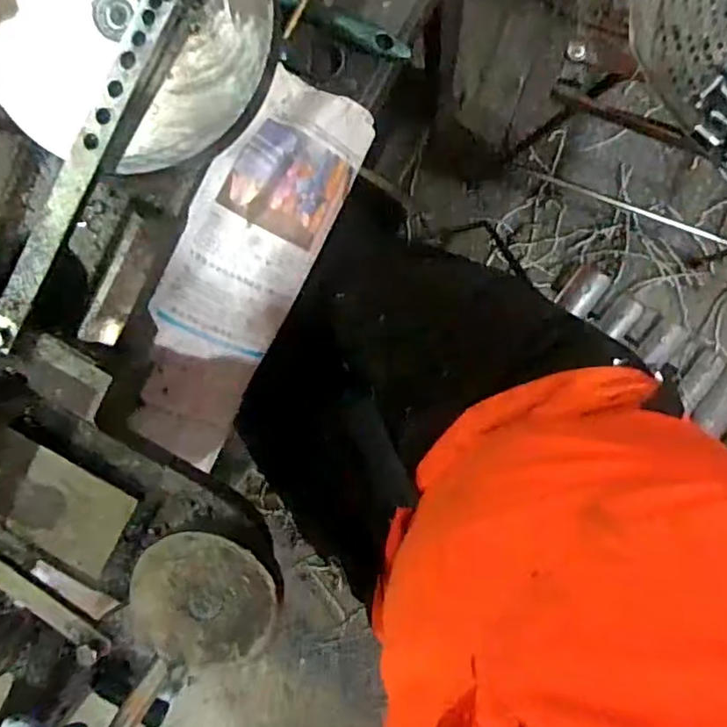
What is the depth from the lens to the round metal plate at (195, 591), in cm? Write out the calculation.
Edge pixels: (128, 599), (277, 599)
Real size across the view ~ 10.0 cm
Apparent size = 277 - 128 = 149 px
Focal length ~ 610 px
Depth = focal length * real size / apparent size = 610 * 10.0 / 149 = 40.9 cm
